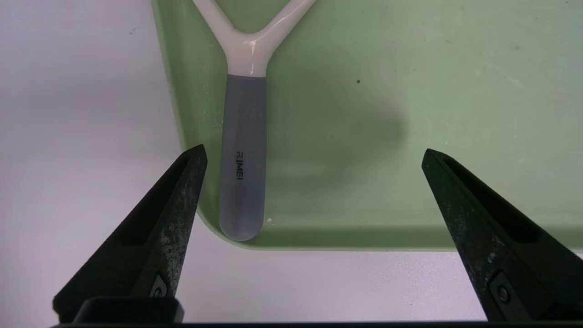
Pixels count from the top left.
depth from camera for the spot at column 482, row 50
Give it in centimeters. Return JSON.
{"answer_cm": 12.8}

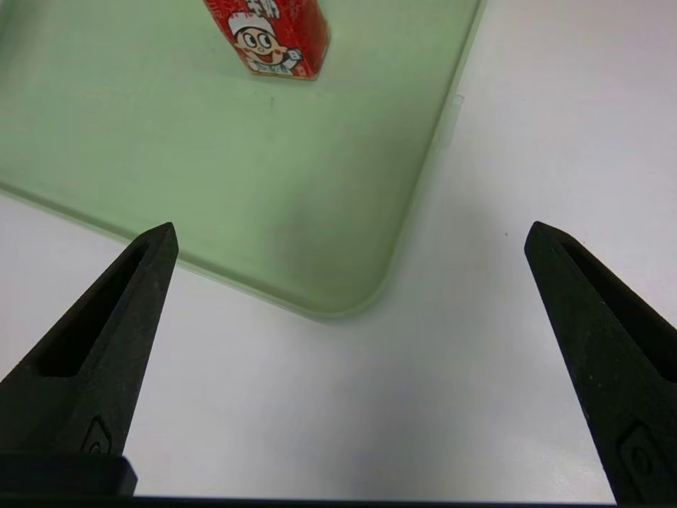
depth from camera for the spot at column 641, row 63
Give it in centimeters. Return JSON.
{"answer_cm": 23.8}

